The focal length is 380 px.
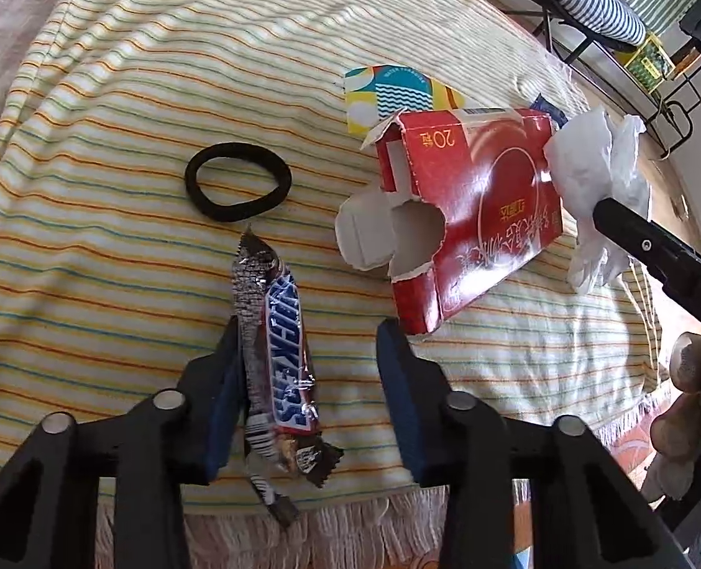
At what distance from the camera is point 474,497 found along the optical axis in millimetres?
55

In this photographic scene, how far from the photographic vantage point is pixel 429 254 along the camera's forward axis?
0.455ft

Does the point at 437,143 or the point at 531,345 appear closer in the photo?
the point at 437,143

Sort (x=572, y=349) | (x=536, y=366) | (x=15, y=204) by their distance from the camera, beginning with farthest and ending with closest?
(x=572, y=349) > (x=536, y=366) > (x=15, y=204)

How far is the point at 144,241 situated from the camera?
0.392 feet

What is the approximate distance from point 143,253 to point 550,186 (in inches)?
8.23

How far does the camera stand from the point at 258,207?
0.139 meters

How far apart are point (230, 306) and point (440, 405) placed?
0.260 feet

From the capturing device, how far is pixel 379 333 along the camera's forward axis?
0.116m

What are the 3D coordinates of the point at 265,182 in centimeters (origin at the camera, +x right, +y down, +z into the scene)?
(-3.4, -4.1, 14.9)

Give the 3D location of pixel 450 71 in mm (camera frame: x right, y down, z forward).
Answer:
(80, -158, 252)

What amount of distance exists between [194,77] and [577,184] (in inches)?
7.54

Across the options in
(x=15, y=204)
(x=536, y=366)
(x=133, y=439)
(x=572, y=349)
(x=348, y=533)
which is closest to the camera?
(x=133, y=439)

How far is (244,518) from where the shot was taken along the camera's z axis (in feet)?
0.368

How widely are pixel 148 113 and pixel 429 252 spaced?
0.417ft

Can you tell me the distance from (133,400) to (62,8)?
0.203 meters

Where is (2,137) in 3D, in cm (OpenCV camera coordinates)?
(-13.7, -5.3, 9.6)

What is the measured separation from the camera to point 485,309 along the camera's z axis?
0.183m

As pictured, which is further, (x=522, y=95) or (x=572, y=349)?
(x=522, y=95)

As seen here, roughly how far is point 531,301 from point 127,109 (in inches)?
8.91

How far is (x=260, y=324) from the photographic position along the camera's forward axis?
0.100 metres

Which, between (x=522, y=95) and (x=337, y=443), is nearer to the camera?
(x=337, y=443)

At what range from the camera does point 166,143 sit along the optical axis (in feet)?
0.437
